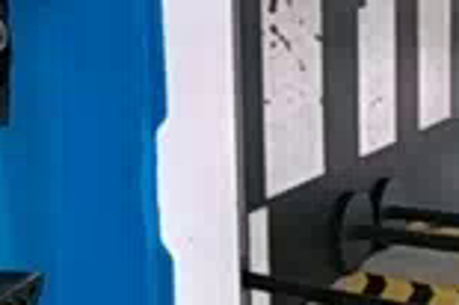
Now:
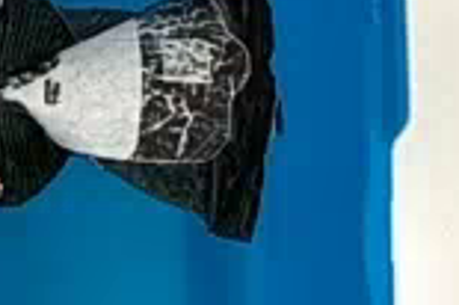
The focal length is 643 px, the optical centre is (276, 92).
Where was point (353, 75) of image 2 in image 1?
[130, 87]
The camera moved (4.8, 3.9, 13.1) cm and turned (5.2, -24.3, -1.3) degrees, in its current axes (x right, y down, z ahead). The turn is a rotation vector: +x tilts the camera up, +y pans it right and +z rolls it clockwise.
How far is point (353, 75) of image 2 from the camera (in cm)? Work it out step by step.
In image 1: (130, 87)
Lens distortion: small
Without the rotation = (130, 87) rotated by (-5.2, 24.3, 1.3) degrees = (407, 146)
Shift in y = 146 − 75 = 71 px
Pixels from centre = 146 − 92 = 54 px
Depth = (focal length × move down − pixels from centre × move ahead) ÷ shift = (643 × 3.9 − 54 × 13.1) ÷ 71 = (2507.7 − 707.4) ÷ 71 = 1800.3 ÷ 71 = 25.4 cm
